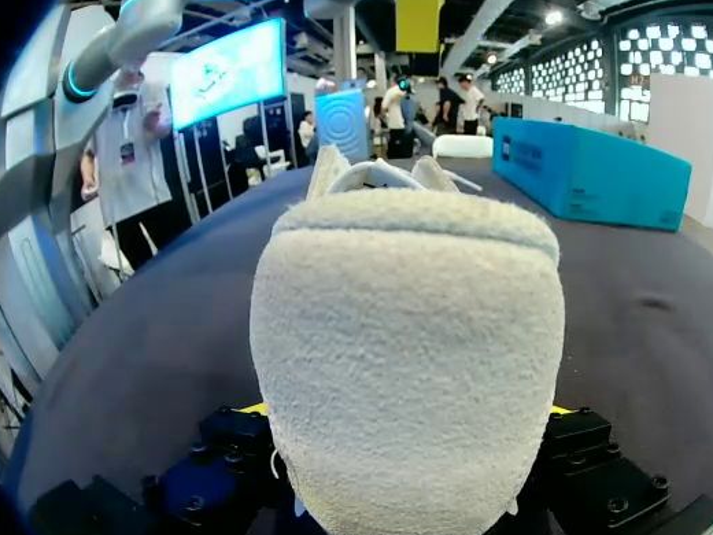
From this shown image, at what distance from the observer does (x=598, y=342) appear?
139 millimetres

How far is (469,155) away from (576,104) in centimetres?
564.6

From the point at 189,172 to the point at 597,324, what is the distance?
9.597 ft

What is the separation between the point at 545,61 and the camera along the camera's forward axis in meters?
4.523

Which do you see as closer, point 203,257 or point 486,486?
point 486,486

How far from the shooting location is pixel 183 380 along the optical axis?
0.550 ft

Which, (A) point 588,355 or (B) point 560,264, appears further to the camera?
(B) point 560,264

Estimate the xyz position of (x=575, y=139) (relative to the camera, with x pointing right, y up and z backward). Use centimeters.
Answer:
(26.9, 17.5, -26.6)

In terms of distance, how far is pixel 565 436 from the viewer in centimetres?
5.0

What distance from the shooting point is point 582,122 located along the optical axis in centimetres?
419.0

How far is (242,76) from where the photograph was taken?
65.00 inches

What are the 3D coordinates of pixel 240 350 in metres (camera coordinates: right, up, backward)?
(-0.085, -0.057, -0.190)

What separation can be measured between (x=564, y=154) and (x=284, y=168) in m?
3.849

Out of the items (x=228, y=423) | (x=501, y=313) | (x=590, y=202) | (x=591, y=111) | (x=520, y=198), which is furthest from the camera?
(x=591, y=111)

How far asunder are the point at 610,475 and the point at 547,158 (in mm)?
438

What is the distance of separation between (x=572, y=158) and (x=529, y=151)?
0.133 meters

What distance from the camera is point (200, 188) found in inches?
96.26

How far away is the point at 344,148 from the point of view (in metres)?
3.127

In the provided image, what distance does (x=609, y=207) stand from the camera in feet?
0.964

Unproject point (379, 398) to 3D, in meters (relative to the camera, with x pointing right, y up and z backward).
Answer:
(0.004, -0.024, -0.049)

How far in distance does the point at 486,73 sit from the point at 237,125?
19.126ft

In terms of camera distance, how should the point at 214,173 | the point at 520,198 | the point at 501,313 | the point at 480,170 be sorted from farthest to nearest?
the point at 214,173, the point at 480,170, the point at 520,198, the point at 501,313

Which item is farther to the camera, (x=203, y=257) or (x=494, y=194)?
(x=494, y=194)
